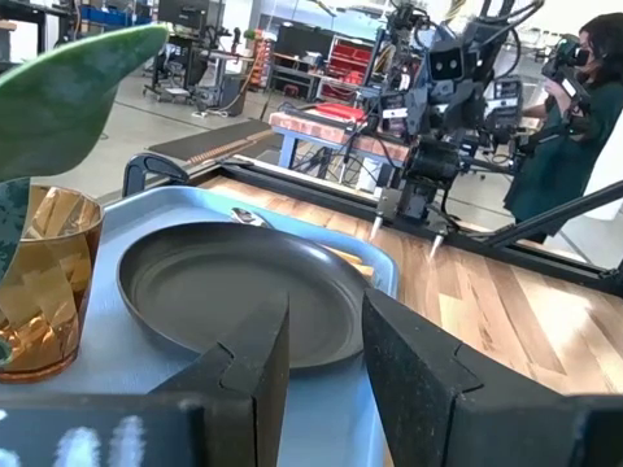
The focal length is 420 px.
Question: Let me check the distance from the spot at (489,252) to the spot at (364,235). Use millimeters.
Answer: Roughly 229 millimeters.

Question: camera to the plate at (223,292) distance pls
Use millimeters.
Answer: Roughly 417 millimeters.

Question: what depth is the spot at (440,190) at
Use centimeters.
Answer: Roughly 74.4 centimeters.

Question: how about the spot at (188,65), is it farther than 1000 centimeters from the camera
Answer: Nope.

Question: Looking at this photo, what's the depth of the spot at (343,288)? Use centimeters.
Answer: Roughly 45.6 centimeters.

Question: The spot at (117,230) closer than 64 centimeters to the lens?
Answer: Yep.

